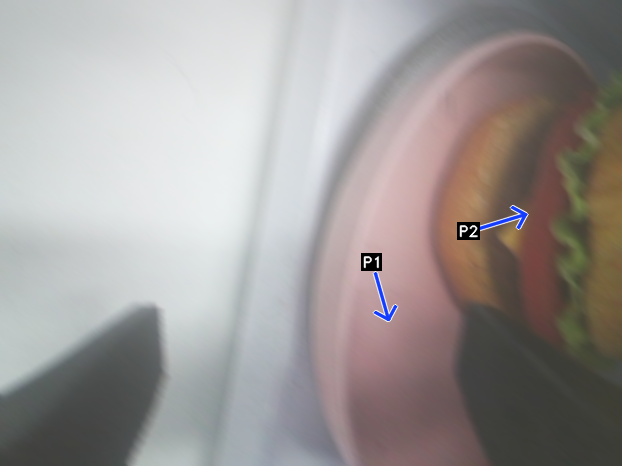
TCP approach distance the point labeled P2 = 6 cm
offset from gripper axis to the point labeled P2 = 8 cm right, 1 cm up
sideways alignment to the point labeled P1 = 3 cm right
